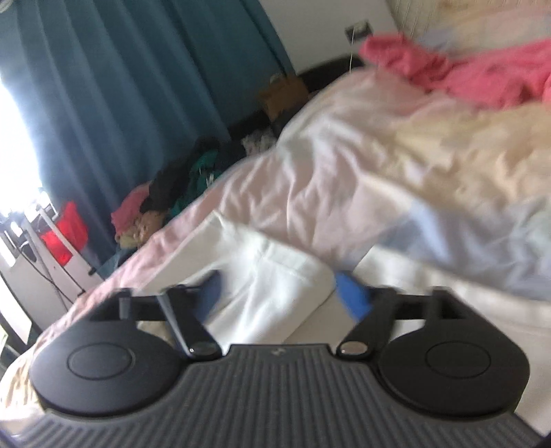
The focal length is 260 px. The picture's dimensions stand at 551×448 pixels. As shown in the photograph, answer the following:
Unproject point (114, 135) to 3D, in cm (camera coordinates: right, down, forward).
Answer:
(-93.2, -45.1, 116.7)

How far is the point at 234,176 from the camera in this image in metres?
0.463

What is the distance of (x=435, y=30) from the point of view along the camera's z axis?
546mm

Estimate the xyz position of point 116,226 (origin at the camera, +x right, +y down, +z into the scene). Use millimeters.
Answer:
(-829, 54, 1107)

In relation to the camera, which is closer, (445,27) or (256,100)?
(445,27)

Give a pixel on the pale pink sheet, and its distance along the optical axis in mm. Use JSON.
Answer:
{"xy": [310, 165], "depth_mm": 411}

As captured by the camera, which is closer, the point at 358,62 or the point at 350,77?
the point at 350,77

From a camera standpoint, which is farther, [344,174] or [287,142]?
[287,142]

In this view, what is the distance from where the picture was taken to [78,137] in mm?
1047

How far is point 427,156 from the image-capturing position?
0.306 meters

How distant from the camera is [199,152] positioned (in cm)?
119.6

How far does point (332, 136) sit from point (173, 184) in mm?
864

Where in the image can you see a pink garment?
[482, 72]

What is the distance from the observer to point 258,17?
1.389 m

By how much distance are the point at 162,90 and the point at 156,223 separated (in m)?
0.809

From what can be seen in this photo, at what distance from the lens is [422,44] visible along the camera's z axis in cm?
58.8

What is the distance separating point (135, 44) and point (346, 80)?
1.327 meters

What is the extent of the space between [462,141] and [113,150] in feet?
4.982

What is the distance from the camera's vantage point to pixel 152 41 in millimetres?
1113
